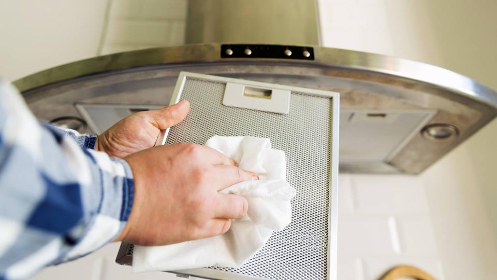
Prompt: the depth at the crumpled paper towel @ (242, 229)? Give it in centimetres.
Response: approximately 52.7 cm

